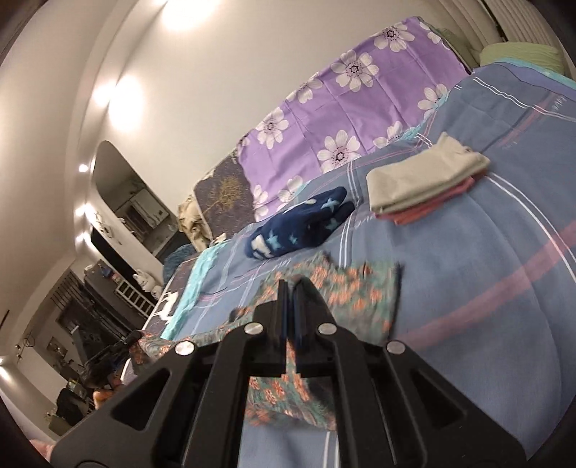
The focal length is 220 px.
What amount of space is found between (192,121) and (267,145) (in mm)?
677

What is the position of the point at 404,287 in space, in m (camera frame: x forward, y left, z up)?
(0.261, -0.155, -0.080)

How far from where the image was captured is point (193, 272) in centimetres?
104.7

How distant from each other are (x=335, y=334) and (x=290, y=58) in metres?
1.413

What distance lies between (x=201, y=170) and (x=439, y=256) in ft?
5.590

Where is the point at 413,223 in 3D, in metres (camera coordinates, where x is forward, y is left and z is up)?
(0.328, -0.209, 0.007)

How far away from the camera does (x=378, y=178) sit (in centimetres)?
40.1

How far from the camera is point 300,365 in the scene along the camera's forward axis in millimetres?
68

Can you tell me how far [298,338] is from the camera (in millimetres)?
77

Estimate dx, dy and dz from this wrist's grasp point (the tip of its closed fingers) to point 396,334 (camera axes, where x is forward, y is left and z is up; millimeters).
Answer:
(93, -129, -92)

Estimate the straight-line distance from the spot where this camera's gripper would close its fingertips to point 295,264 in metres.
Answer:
0.385

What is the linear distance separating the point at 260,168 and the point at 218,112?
21.08 inches

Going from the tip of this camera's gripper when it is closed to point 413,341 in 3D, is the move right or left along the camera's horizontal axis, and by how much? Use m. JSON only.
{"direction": "right", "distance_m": 0.141}

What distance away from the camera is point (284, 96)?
1.165 metres

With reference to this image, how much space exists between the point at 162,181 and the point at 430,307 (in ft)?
7.036

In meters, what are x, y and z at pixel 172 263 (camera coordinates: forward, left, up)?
(1.422, 0.836, -0.258)

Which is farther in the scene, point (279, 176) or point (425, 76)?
point (279, 176)

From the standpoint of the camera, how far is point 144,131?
1.536 m

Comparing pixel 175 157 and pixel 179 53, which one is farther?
pixel 175 157

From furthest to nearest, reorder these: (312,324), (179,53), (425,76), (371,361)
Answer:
(179,53)
(425,76)
(312,324)
(371,361)

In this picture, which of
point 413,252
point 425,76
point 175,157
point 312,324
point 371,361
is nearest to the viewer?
point 371,361

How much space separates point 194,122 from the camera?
1399 millimetres

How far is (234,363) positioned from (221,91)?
157.2 cm

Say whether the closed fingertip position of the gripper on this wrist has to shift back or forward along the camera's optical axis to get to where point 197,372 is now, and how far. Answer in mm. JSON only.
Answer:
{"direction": "back", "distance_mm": 66}

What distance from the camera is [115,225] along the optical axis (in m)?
2.589

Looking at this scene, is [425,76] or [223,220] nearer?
[425,76]

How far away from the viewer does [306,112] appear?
42.40 inches
